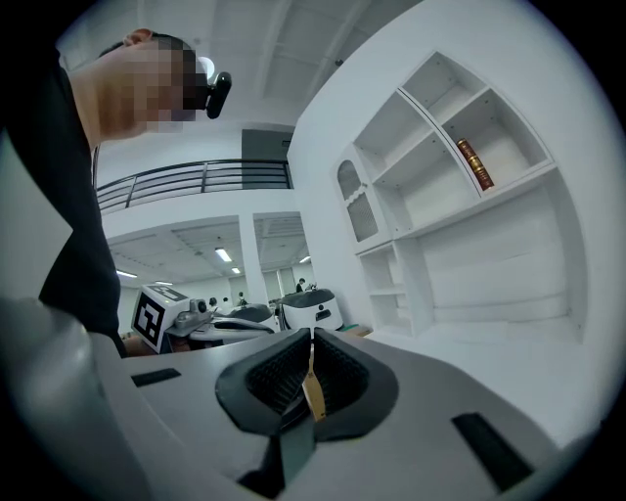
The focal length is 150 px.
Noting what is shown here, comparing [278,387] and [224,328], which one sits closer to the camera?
[278,387]

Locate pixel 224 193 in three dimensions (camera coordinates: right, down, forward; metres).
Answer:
(-1.444, -1.051, 2.089)

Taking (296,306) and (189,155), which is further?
(189,155)

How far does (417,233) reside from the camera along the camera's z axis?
2.031 feet

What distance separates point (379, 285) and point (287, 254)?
12.838 feet

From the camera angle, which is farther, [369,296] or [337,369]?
[369,296]

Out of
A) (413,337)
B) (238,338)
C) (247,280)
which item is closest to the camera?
(238,338)

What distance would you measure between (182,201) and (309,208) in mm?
2076

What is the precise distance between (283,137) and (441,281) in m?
4.24

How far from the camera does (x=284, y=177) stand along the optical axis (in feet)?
8.96

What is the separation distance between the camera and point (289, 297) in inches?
59.10

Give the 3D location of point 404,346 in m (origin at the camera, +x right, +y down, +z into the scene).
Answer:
(0.432, 0.422, 0.570)

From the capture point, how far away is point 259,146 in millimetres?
2823

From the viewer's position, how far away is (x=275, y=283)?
177.41 inches

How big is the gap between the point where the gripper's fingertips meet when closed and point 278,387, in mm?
46

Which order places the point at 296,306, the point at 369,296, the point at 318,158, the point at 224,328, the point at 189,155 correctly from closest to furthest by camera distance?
1. the point at 224,328
2. the point at 369,296
3. the point at 296,306
4. the point at 318,158
5. the point at 189,155

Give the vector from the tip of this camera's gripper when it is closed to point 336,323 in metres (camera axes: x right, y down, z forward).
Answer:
(0.245, 0.603, 1.287)

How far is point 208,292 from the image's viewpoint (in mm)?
4252

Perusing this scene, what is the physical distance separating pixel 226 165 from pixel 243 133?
124.8 centimetres

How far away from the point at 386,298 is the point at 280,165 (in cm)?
315.1

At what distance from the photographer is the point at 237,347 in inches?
2.84

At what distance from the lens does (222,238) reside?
3096 millimetres

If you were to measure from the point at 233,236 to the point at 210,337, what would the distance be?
352.5 centimetres

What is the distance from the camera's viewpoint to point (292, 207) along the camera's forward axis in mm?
2430

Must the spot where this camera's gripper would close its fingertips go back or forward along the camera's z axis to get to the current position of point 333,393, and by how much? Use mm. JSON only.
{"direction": "back", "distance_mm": 31}

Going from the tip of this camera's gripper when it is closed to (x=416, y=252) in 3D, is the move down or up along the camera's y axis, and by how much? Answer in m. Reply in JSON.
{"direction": "up", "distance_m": 0.079}

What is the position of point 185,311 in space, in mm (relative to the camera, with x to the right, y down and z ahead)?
(-183, 77, 166)
